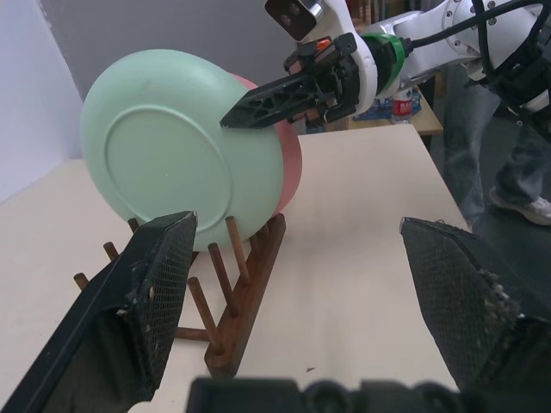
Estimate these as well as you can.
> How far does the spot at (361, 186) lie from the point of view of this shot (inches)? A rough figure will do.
18 inches.
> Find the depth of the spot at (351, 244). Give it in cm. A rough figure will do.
37 centimetres.
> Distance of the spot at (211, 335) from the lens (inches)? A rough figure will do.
10 inches.
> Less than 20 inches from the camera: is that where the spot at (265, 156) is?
Yes.
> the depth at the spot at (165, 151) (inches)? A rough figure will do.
10 inches.
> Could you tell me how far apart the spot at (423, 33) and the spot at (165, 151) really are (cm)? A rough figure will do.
22 centimetres.
